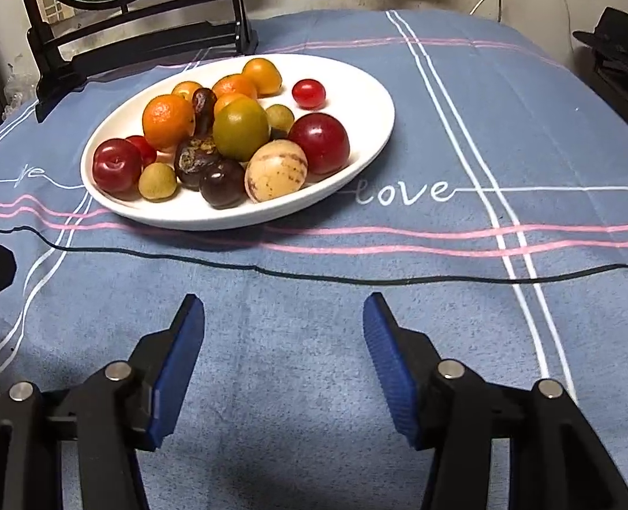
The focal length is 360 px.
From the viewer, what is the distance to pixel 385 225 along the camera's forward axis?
0.205 m

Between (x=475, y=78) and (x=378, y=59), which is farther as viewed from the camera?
(x=378, y=59)

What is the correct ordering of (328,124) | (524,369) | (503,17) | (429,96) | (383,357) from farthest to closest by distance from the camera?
1. (503,17)
2. (429,96)
3. (328,124)
4. (524,369)
5. (383,357)

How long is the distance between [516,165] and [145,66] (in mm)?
528

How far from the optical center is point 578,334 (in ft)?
0.464

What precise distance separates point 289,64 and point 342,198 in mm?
193

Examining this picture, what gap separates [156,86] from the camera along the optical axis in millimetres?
310

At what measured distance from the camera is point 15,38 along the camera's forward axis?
0.872 m

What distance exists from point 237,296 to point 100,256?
0.352 feet

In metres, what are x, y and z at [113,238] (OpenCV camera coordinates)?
(-0.137, -0.008, 0.216)

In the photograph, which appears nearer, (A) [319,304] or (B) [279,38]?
(A) [319,304]

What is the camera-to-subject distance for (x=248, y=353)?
163 millimetres

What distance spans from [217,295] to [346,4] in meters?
1.049

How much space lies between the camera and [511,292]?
164 mm

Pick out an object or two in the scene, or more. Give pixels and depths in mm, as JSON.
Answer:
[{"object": "green-yellow fruit", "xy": [240, 128], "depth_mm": 203}, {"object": "cherry tomato", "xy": [309, 92], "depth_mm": 281}, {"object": "white oval plate", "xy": [366, 111], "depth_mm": 265}, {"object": "tan speckled fruit", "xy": [276, 177], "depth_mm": 192}]

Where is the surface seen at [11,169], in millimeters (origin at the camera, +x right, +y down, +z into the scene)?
(-363, -90, 302)

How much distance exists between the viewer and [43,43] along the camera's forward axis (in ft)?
1.188

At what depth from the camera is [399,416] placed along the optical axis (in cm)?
7.9
